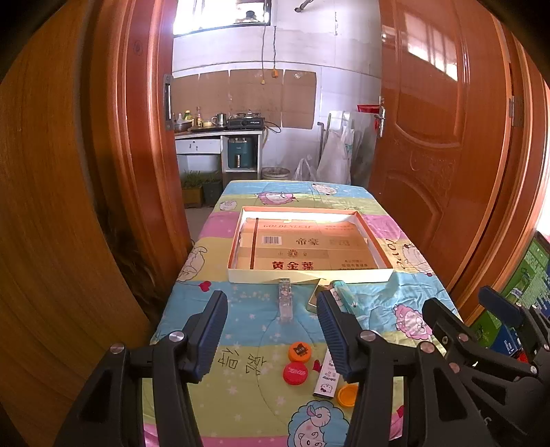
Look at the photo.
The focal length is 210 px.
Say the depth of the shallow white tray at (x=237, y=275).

34.4 centimeters

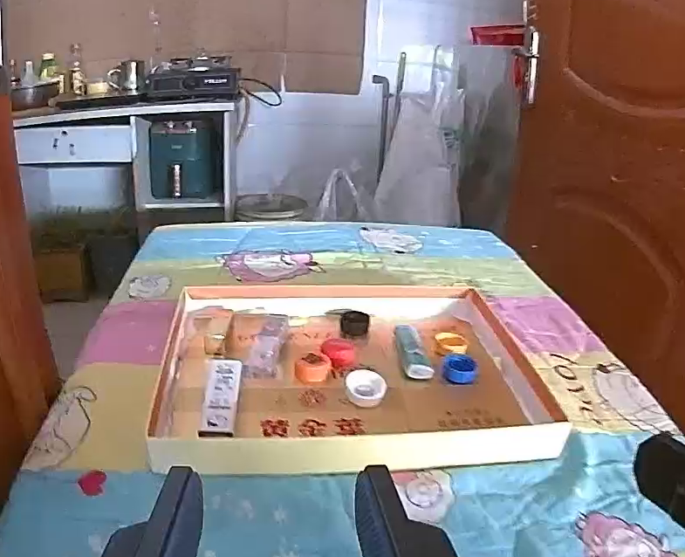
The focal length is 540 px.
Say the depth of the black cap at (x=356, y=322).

51.8 centimeters

